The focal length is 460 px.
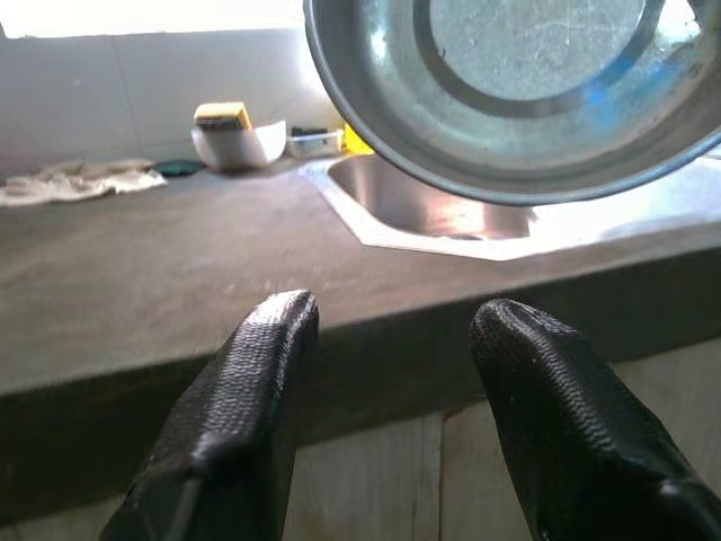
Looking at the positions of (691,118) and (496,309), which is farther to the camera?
(691,118)

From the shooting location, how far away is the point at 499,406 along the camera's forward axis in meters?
0.087

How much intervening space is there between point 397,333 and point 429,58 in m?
0.128

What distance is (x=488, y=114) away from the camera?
17.0cm

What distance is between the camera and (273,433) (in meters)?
0.061

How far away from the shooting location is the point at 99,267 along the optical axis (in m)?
0.296

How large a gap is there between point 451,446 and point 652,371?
163 mm

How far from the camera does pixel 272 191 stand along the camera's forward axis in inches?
18.19

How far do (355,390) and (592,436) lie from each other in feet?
0.622

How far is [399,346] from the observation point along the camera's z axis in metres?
0.237

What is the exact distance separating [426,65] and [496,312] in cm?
11.6

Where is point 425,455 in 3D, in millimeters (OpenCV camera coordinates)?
(41, 125, 307)

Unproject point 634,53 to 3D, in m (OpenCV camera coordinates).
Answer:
(0.090, -0.072, 0.152)

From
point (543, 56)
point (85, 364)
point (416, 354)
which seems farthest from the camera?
point (416, 354)

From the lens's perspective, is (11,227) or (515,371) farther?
(11,227)

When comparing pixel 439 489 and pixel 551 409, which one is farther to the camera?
pixel 439 489

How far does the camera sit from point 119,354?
0.199 meters

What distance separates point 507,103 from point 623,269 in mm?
145

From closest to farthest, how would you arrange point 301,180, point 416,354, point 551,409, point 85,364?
point 551,409 < point 85,364 < point 416,354 < point 301,180

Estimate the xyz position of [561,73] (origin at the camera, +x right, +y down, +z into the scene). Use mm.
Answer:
(71, -70, 162)

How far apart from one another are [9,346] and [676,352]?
0.411 meters

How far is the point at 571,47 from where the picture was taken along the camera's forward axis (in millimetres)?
159

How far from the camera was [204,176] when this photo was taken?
54.1 centimetres
